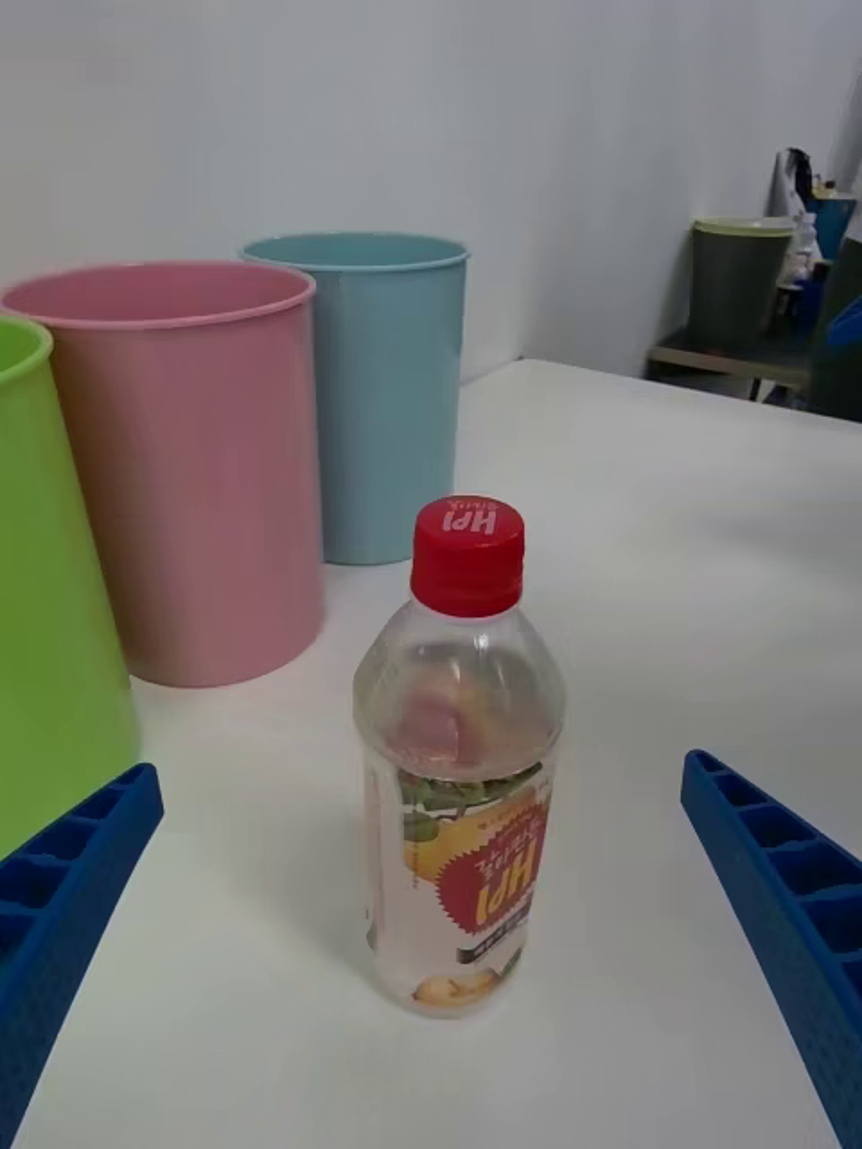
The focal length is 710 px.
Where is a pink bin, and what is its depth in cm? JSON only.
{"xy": [176, 458], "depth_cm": 35.5}
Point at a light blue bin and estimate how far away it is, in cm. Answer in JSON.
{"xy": [378, 386], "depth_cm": 47.6}
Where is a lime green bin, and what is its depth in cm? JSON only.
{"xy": [43, 611], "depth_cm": 29.0}
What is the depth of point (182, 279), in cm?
44.8
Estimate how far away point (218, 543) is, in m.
0.39
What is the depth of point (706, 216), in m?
1.56
